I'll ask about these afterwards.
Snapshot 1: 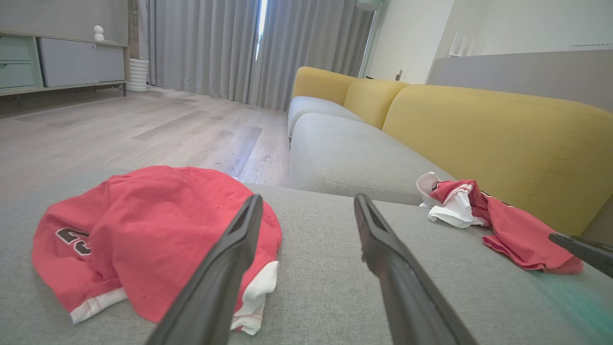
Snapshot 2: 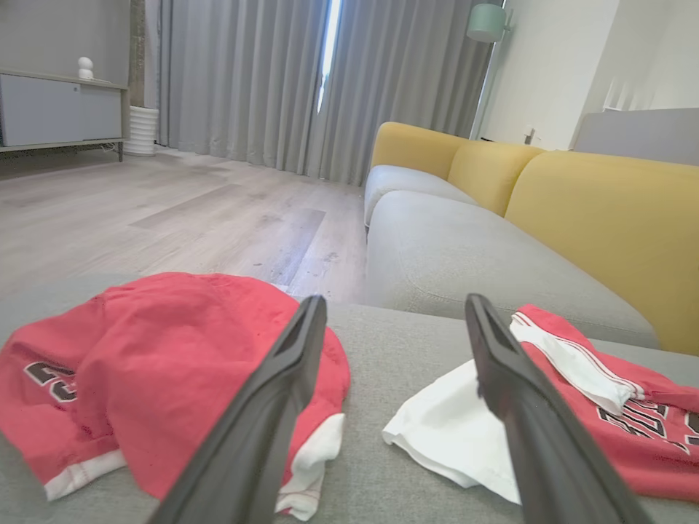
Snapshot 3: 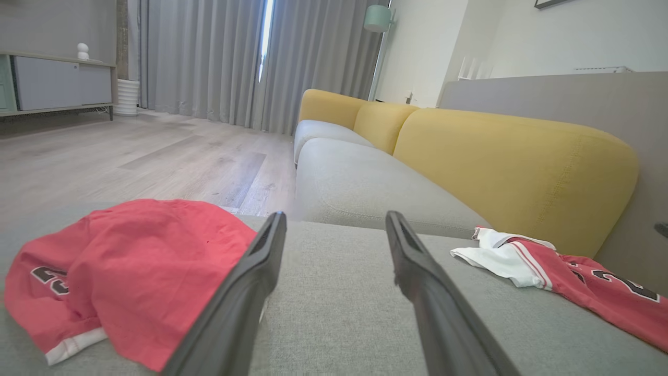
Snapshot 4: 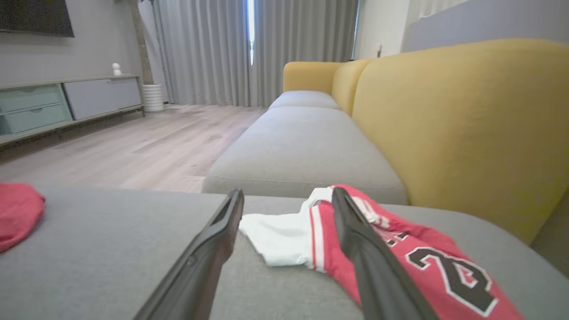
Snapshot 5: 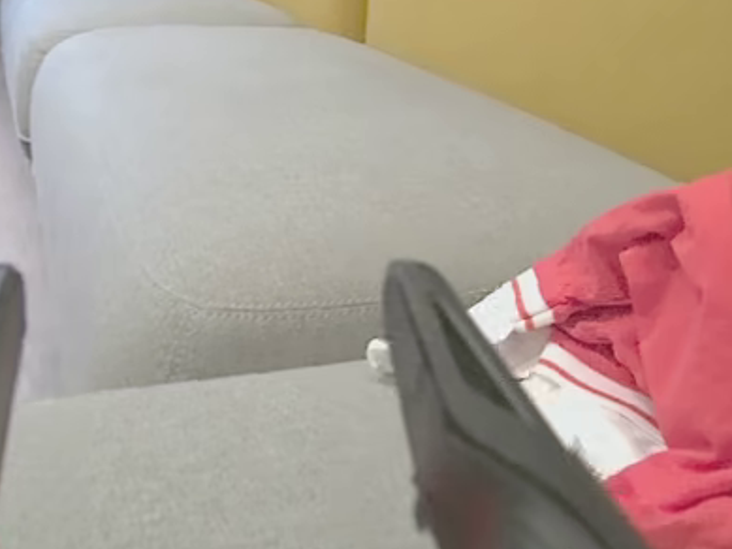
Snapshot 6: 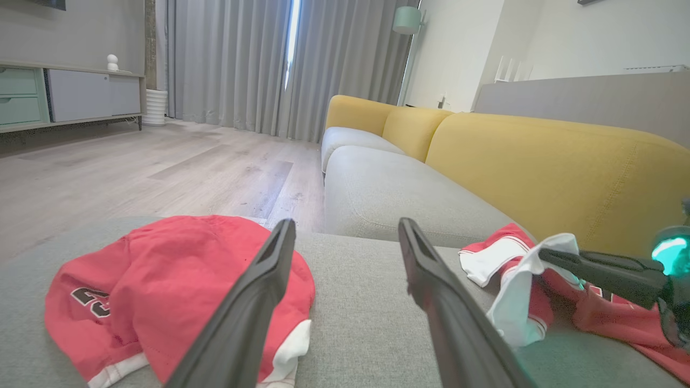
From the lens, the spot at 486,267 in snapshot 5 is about 685 millimeters away.
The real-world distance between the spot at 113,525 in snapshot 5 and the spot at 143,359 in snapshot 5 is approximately 308 millimeters.
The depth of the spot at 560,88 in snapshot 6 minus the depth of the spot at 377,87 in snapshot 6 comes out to -2294 millimeters.
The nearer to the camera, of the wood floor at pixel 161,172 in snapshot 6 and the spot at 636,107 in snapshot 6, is the spot at 636,107 in snapshot 6.
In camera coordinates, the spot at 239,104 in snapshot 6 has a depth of 3341 millimeters.
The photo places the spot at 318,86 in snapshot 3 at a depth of 3392 millimeters.
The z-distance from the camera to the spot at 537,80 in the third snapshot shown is 1078 millimeters.
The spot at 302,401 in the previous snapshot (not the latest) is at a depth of 422 millimeters.
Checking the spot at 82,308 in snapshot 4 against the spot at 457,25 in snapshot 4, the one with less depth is the spot at 82,308 in snapshot 4.
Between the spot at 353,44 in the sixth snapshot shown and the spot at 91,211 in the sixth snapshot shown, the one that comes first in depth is the spot at 91,211 in the sixth snapshot shown.
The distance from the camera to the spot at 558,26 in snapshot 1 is 1081 millimeters.
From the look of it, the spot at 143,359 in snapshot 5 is 619 millimeters from the camera.
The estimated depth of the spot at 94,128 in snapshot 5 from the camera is 959 millimeters.
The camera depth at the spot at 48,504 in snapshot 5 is 328 millimeters.
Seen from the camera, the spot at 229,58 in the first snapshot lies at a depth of 3195 millimeters.
